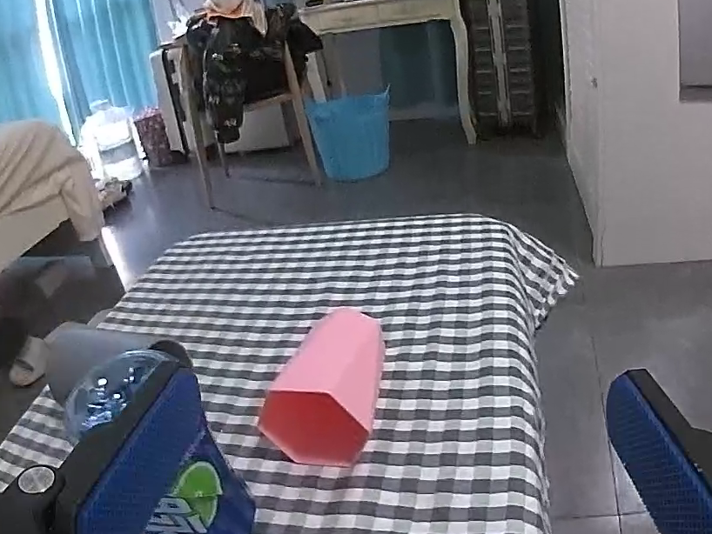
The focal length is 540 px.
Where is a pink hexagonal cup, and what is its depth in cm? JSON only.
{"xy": [320, 403], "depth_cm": 27.4}
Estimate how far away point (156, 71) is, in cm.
256.8
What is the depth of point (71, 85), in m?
3.19
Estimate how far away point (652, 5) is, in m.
1.03
